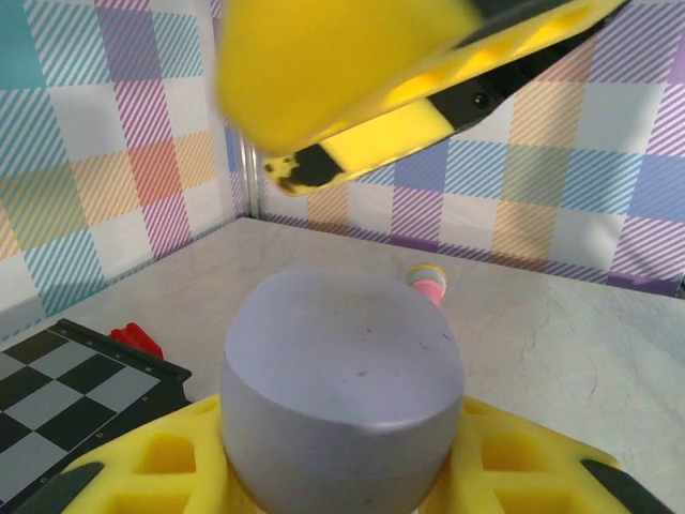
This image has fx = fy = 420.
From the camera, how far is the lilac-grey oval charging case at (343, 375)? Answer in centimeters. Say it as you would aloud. six centimetres
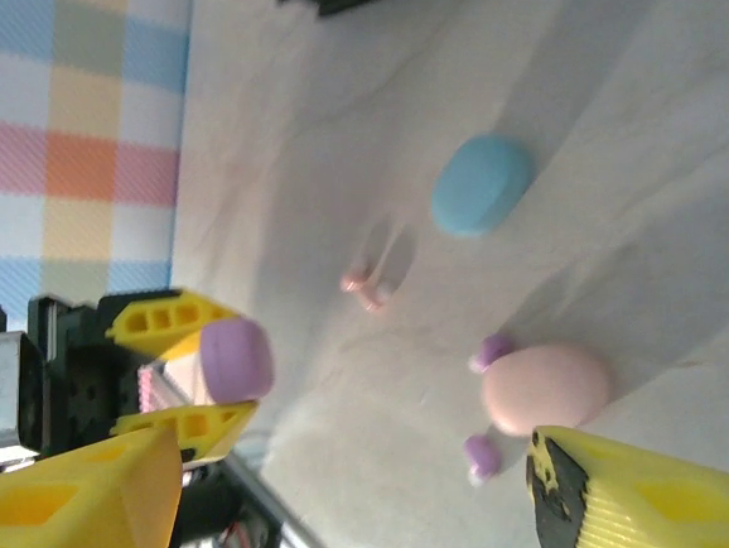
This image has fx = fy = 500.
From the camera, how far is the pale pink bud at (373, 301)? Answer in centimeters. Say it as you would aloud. thirty-five centimetres
